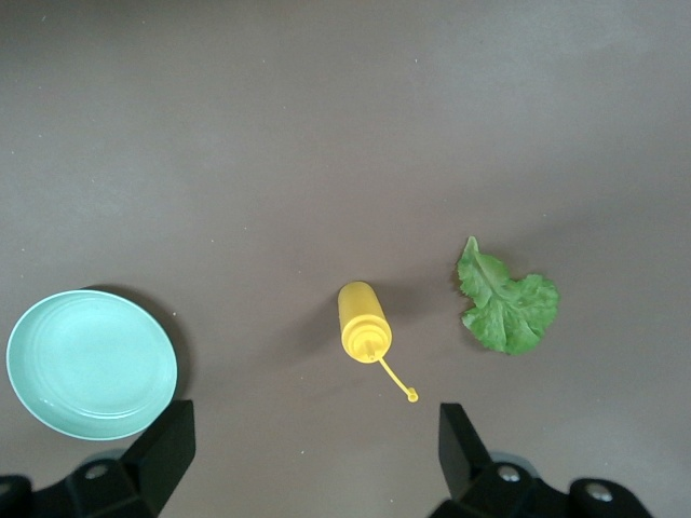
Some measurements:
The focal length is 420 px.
The gap between the jaw tips and the yellow squeeze bottle at (365, 331) is about 8.8 inches.
The lateral move that lines the hand up with the leaf at (512, 313) is 8.9 inches to the right.
The approach-axis offset between the TCP and the leaf at (512, 313) is 14.6 inches.
